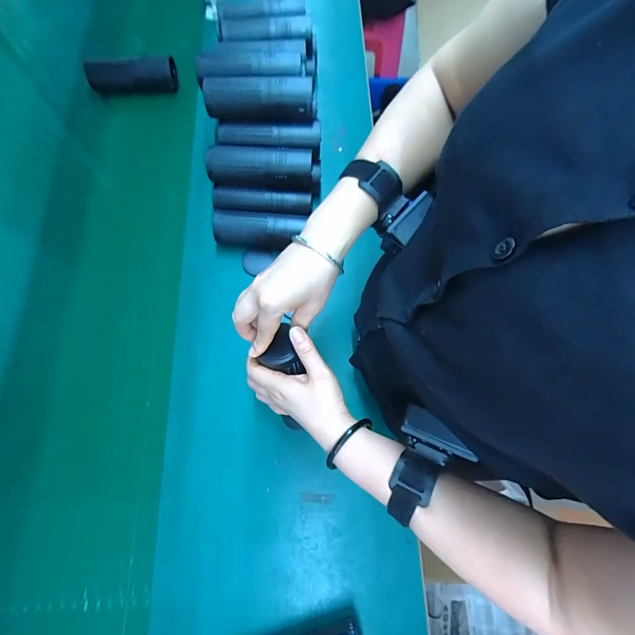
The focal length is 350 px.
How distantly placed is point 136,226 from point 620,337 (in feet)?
5.587

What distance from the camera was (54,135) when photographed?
3.843ft

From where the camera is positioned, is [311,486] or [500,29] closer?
[500,29]

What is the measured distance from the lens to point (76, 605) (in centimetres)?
44.0

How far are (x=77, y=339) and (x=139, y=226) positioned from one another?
58.3 centimetres

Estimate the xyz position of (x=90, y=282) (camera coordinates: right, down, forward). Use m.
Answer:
(-1.003, -0.153, 1.532)

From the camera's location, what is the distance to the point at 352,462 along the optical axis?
318 millimetres

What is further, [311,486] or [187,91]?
[187,91]

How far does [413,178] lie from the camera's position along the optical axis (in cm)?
34.8

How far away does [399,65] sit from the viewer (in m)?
1.395

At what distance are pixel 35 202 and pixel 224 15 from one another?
1.174 m

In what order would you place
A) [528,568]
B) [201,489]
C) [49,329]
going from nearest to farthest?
[528,568], [201,489], [49,329]

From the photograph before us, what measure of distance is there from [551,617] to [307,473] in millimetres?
308

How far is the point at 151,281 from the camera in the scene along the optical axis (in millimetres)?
1625

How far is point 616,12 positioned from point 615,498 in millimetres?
213

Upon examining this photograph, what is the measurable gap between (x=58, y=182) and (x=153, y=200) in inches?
12.76

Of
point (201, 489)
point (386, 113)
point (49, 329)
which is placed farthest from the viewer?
point (49, 329)

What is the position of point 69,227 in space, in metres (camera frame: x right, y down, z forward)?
(-1.028, -0.373, 1.437)

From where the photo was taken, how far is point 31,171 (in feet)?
4.113

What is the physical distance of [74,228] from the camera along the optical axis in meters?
1.436

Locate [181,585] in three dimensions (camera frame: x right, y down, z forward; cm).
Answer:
(-17.3, 34.0, 44.1)

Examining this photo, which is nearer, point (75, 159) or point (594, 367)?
point (594, 367)

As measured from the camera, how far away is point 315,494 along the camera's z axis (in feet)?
1.575
